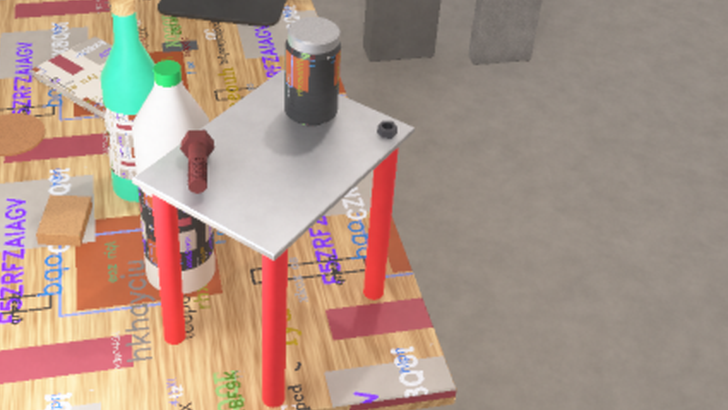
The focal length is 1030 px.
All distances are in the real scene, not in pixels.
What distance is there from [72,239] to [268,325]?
0.381m

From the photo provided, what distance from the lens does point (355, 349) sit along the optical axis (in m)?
1.242

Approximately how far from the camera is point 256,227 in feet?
3.330

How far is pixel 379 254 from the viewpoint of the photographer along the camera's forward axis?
1.251 metres

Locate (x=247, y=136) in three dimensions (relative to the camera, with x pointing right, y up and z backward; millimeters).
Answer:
(-128, 75, -1122)

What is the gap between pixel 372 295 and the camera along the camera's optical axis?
1299 mm

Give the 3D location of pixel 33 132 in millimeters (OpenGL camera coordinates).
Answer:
(-491, 106, -1503)

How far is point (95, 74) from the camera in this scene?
1.604 meters

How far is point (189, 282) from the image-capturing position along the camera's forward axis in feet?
4.197

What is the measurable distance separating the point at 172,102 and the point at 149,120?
34mm

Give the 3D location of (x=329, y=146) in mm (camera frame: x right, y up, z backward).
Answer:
(-38, 63, -1117)

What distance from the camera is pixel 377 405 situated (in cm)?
119.6

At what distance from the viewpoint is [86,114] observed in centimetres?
155.1

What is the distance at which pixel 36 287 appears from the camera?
1.281 metres
